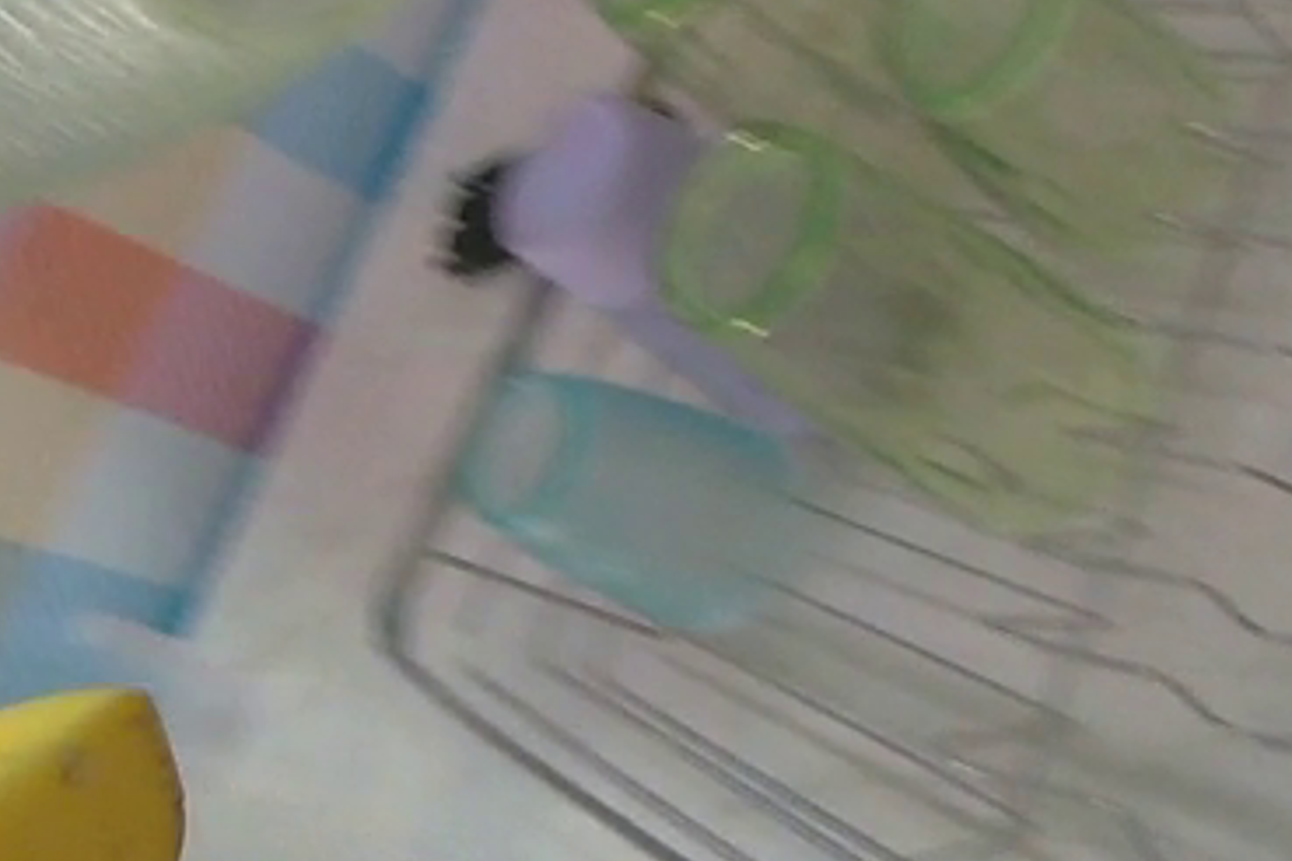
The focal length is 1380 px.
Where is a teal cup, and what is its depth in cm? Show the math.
Pixel: (621, 488)
Edge pixels: (592, 590), (676, 405)
Size in the image = sqrt((676 - 592)**2 + (590 - 405)**2) = 203 px
Real size ~ 6.7 cm
Depth = focal length * real size / size in the image = 1380 * 6.7 / 203 = 45.5 cm
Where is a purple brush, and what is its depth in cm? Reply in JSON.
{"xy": [596, 194], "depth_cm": 42.4}
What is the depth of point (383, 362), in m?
0.757
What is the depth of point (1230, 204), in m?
0.466
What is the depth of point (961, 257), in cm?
38.6
